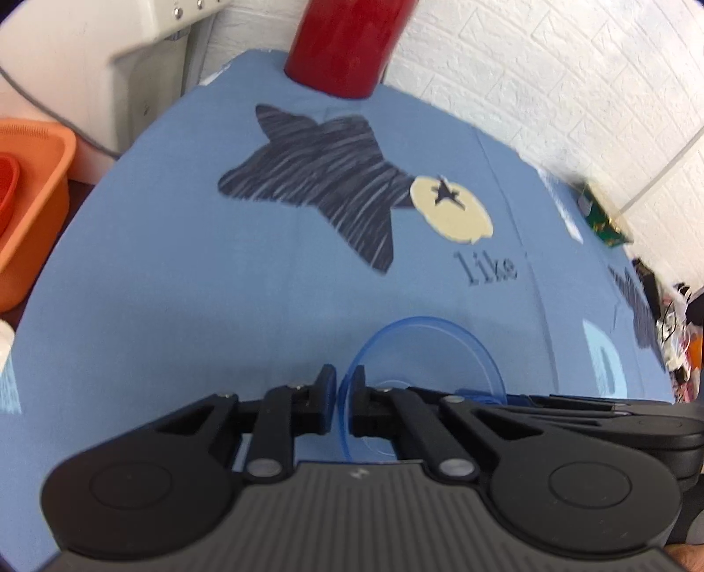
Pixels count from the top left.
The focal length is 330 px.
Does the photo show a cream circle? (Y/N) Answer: Y
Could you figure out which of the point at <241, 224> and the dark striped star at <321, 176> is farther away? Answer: the dark striped star at <321, 176>
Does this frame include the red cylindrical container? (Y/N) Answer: Y
